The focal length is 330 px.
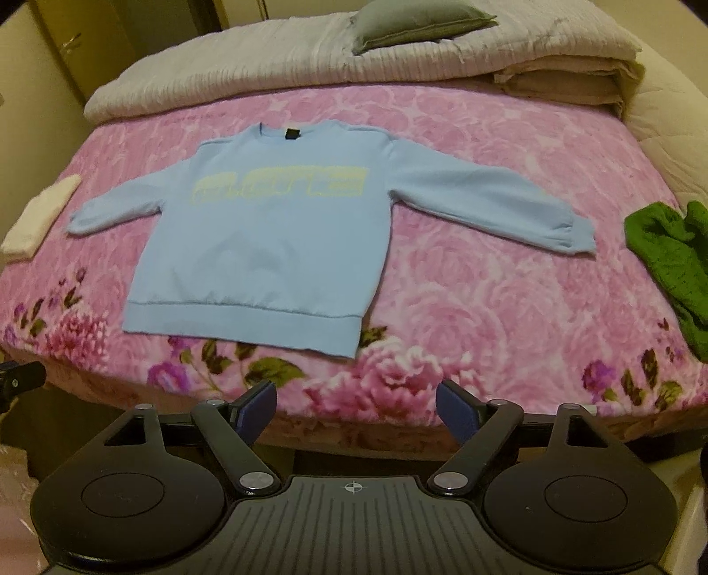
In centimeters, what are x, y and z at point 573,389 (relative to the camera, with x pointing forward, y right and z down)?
(37.0, 31.3, 10.3)

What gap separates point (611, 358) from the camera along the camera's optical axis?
0.365m

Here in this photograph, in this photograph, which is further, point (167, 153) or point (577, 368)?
point (167, 153)

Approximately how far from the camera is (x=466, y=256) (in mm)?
482

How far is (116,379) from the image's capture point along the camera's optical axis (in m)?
0.471

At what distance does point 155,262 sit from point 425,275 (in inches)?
18.76

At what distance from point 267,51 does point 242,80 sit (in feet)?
0.475

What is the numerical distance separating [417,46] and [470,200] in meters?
0.509

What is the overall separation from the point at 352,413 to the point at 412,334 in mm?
130

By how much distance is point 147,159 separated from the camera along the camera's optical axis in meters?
0.751

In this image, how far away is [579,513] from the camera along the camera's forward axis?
0.042 metres

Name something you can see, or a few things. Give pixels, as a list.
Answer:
- green knit garment [673, 261]

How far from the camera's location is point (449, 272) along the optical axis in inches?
18.64

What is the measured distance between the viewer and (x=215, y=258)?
20.84 inches

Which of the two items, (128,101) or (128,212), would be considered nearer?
(128,212)

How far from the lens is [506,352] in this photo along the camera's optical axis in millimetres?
409

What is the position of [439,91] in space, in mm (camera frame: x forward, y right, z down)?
(703, 248, -575)

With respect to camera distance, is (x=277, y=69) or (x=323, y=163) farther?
(x=277, y=69)
